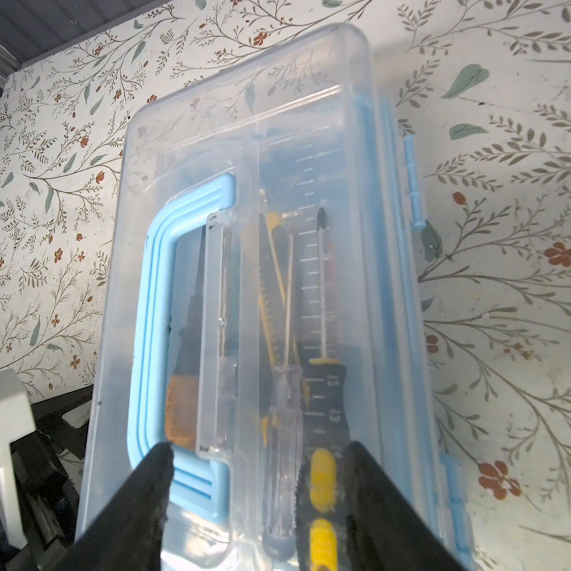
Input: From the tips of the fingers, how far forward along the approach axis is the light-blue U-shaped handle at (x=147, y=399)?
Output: 43 mm
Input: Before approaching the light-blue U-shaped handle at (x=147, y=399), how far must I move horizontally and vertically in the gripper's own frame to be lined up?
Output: left: 48 mm, then down: 21 mm
